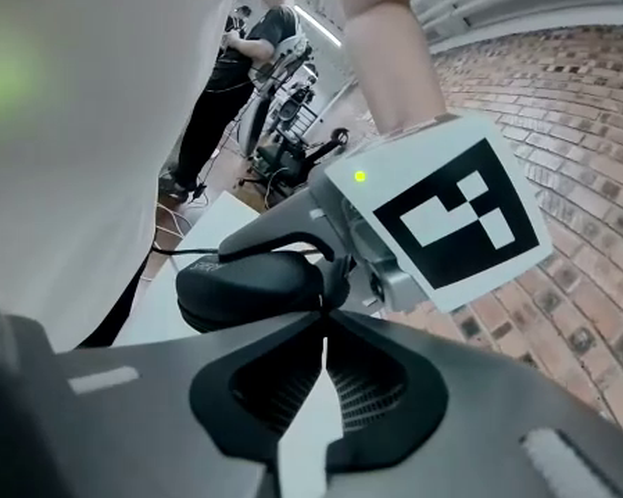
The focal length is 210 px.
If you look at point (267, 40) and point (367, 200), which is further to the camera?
point (267, 40)

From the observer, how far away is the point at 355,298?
0.503 feet

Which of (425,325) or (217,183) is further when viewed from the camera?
(217,183)

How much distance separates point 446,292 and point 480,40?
2059 millimetres

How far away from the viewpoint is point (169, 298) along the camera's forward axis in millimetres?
300

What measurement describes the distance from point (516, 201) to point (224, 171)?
2.387 meters

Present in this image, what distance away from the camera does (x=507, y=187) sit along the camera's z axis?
6.7 centimetres

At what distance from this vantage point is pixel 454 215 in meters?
0.085

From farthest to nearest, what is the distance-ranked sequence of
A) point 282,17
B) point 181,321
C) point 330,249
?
1. point 282,17
2. point 181,321
3. point 330,249

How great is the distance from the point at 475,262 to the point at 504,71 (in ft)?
4.345

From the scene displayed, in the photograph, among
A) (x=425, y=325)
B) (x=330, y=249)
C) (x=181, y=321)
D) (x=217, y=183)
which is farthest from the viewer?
(x=217, y=183)

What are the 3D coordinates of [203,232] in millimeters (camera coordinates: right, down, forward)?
(-234, -30, 429)

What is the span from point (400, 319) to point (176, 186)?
1574 mm

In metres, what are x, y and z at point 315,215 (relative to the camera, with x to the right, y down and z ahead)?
(0.003, -0.021, 0.130)

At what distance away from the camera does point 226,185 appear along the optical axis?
6.442ft

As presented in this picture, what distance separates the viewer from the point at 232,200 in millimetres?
568

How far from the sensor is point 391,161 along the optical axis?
0.083 metres

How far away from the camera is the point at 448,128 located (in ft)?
0.213

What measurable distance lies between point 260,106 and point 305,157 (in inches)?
43.22

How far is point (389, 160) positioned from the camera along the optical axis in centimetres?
8.3

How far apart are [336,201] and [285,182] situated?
2.212 m

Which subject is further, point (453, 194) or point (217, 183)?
point (217, 183)

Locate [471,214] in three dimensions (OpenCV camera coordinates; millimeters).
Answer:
(74, -14, 81)
